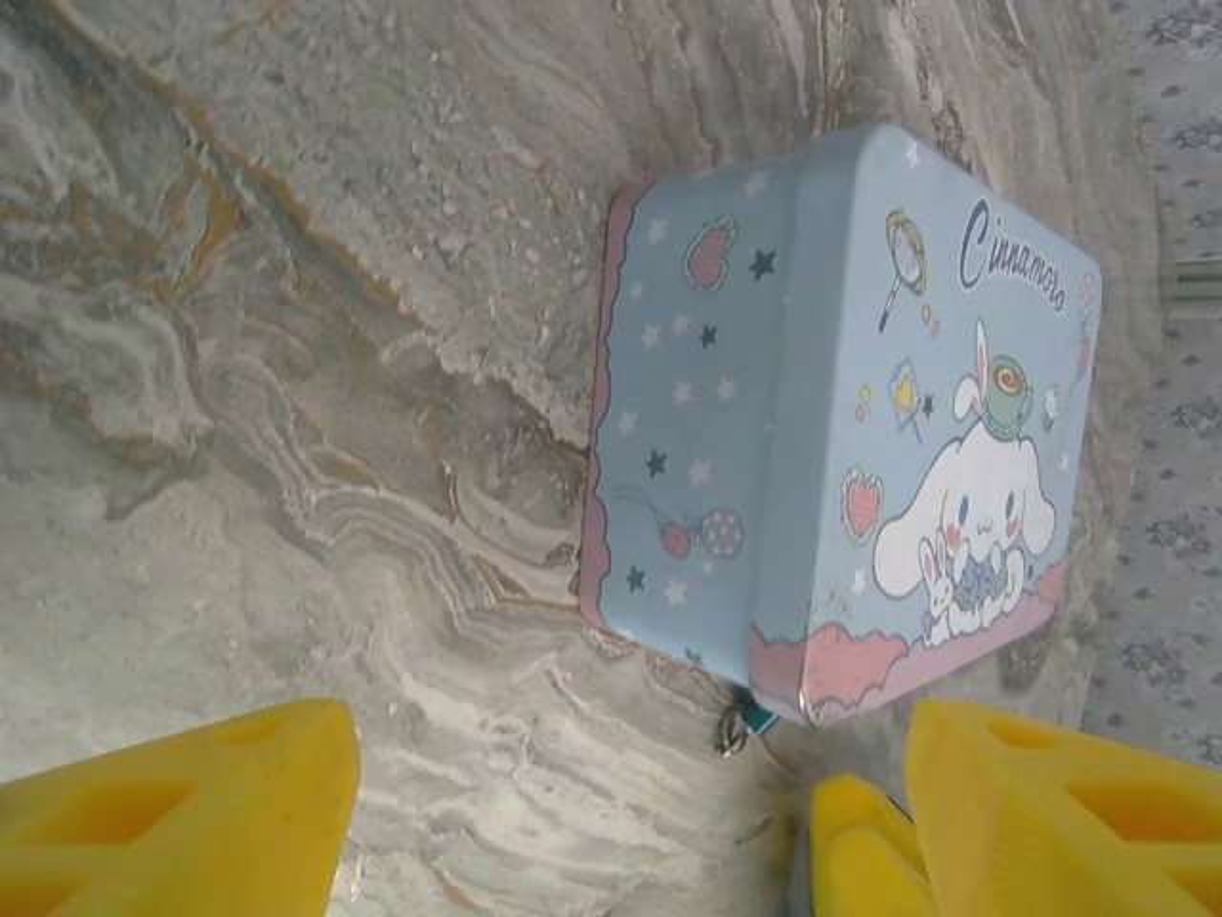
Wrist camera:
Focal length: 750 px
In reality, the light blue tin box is 12.2 centimetres wide.
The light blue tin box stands 7.6 centimetres high.
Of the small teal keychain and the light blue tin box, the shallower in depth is the light blue tin box.
